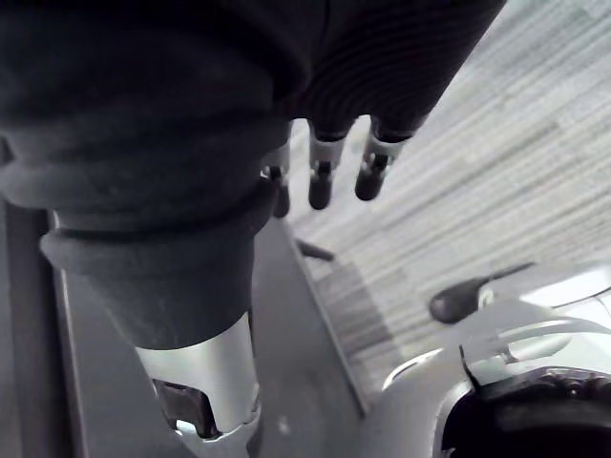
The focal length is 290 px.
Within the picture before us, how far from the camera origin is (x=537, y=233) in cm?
48.5

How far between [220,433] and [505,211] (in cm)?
58.8

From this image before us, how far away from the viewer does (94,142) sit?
0.139ft

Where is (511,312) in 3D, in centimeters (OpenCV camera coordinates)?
(12.6, 4.3, 17.1)

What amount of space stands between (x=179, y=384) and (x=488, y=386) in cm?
13.7

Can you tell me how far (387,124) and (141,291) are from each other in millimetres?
91

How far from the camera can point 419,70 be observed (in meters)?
0.073

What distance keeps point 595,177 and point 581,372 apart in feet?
1.627

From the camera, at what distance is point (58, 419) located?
16.8 cm

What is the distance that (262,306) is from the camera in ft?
1.192

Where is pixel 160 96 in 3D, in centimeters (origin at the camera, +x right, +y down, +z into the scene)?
(-2.0, -2.1, 4.1)

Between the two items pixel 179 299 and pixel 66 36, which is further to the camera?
pixel 179 299

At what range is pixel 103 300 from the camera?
66 mm

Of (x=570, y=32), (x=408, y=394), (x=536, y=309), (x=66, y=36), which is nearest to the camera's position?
(x=66, y=36)

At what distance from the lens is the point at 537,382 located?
12.9cm

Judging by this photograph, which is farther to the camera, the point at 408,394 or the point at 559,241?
the point at 559,241

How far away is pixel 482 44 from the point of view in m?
0.569

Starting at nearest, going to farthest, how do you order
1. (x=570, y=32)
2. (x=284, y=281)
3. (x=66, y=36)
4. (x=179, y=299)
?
(x=66, y=36), (x=179, y=299), (x=284, y=281), (x=570, y=32)

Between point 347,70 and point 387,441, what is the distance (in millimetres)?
130

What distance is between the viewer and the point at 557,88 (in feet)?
1.602

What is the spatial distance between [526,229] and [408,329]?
0.279 metres

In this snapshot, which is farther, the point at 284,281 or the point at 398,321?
the point at 398,321

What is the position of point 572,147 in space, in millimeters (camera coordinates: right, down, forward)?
(446, -152, 468)
